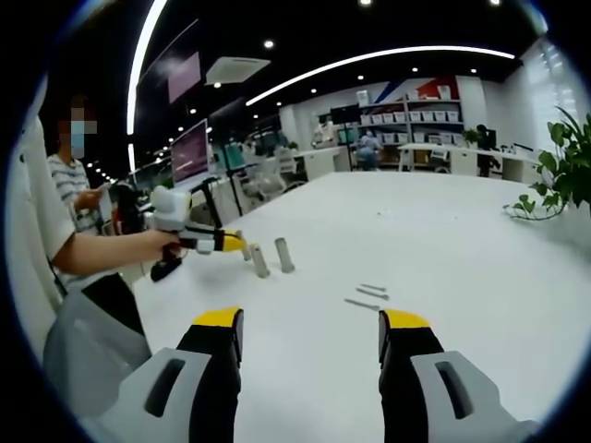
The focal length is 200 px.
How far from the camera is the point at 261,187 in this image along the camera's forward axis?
248.6 cm

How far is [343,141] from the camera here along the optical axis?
398.2 cm

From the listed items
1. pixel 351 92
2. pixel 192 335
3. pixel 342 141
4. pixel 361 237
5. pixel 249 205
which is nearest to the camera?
pixel 192 335

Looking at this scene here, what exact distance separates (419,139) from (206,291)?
5.391 metres

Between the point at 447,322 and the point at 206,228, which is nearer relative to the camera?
the point at 447,322

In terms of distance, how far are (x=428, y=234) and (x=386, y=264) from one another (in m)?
0.147

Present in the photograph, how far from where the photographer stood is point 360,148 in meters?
4.317

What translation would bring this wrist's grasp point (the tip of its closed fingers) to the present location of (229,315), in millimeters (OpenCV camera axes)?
(-60, 4, 1)

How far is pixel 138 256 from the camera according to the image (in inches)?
9.62

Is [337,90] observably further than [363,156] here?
Yes

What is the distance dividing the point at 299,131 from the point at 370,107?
251.2 centimetres

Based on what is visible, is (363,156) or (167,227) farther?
(363,156)

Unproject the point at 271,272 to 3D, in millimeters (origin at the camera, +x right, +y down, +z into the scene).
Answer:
(-66, 92, 369)

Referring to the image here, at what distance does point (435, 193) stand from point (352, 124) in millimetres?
4924

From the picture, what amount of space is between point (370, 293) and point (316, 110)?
643.1 centimetres

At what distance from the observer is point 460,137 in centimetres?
330.2

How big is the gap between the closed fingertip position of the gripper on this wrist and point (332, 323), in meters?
0.133

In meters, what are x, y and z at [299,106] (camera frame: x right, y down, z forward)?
(-0.185, -4.004, 5.715)

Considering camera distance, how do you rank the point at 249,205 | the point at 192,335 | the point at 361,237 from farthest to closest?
the point at 249,205 > the point at 361,237 > the point at 192,335

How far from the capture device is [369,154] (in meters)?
4.189

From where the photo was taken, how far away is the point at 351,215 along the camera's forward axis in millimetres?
547

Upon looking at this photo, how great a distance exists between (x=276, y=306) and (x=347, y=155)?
4149 millimetres

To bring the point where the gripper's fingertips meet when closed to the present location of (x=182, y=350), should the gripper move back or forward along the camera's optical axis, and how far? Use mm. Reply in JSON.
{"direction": "back", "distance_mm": 46}

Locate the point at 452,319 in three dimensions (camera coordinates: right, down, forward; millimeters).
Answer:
(190, 122, 178)

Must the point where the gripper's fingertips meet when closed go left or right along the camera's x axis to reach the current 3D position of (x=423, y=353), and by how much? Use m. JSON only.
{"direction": "right", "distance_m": 0.065}

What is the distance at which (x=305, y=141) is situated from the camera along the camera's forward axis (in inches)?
237.32

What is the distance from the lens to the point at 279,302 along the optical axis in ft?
0.954
